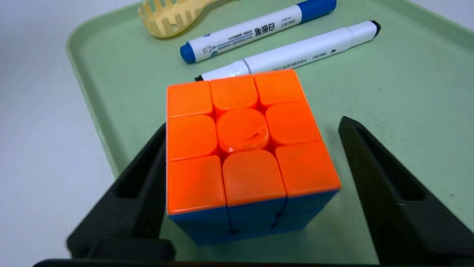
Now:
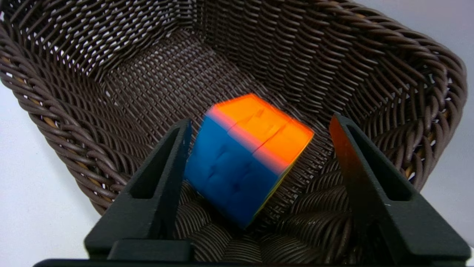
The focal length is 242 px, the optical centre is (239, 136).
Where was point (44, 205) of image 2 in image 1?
out of view
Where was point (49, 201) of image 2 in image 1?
out of view
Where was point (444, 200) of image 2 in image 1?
out of view
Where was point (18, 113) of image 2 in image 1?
out of view
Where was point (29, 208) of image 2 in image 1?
out of view
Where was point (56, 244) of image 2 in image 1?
out of view
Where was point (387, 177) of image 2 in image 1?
on the gripper
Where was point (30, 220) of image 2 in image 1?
out of view
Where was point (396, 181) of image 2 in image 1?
on the gripper
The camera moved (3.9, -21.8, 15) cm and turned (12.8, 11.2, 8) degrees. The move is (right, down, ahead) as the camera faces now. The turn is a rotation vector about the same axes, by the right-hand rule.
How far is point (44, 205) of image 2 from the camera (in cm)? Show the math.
Match in image 1: out of view, so can't triangulate
Depth by eye ≈ 19.8 cm
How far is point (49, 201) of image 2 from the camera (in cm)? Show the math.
Match in image 1: out of view, so can't triangulate
Depth by eye ≈ 20.1 cm
